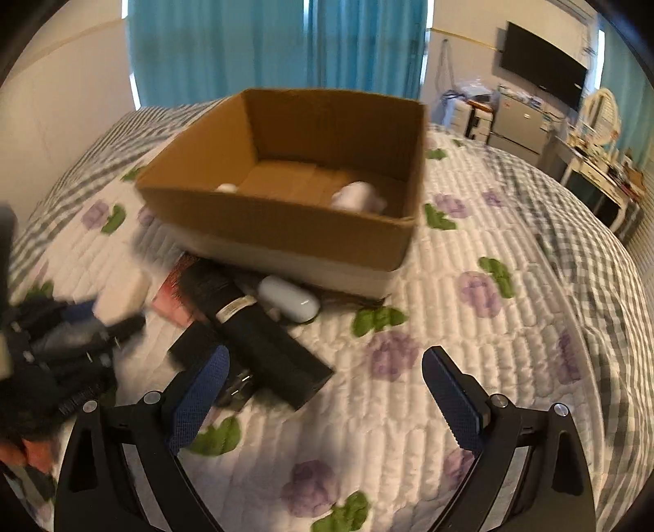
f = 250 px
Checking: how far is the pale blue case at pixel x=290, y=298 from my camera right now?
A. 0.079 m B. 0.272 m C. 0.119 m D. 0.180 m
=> D
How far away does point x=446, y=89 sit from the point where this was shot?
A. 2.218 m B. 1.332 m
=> B
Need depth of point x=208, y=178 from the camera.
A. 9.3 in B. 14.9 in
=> A
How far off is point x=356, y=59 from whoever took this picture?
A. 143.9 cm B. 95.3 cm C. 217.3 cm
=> A
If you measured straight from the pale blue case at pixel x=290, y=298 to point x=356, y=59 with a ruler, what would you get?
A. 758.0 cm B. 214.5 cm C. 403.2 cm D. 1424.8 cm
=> B
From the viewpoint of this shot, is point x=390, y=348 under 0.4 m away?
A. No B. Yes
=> B
